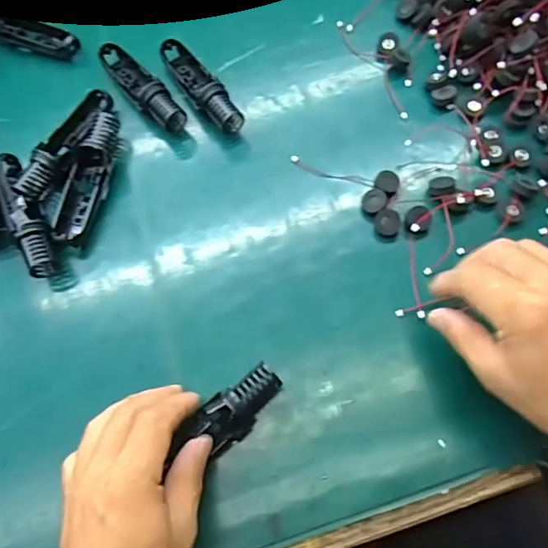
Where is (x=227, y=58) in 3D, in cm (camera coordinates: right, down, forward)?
(-4.5, -21.1, 46.5)

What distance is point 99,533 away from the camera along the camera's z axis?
24.5 cm

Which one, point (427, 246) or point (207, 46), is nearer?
point (427, 246)

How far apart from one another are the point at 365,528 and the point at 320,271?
0.606 feet

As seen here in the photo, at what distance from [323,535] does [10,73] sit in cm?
50.6

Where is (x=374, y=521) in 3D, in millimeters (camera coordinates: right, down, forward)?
(66, 164, 314)

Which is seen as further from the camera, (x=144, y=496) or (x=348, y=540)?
(x=348, y=540)

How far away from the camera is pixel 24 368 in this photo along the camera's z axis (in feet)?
1.184

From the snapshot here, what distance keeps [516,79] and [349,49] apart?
15.7 centimetres

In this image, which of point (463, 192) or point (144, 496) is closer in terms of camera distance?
point (144, 496)

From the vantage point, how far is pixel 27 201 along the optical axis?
0.396m

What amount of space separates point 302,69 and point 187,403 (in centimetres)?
33.0

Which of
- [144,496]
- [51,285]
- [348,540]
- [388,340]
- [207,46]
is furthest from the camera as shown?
[207,46]

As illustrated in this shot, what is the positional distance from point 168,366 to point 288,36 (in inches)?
13.45

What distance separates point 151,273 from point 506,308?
10.22 inches

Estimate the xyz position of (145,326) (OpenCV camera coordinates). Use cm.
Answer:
(-10.1, 4.1, 37.2)

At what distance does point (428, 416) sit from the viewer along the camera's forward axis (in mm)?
335

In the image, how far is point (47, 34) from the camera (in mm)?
473

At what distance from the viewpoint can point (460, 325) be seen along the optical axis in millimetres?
304

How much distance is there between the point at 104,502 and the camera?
252 millimetres

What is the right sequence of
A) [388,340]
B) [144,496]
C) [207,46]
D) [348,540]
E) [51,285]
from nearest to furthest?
[144,496] < [348,540] < [388,340] < [51,285] < [207,46]

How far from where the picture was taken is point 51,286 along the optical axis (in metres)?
0.391

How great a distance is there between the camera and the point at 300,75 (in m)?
0.457
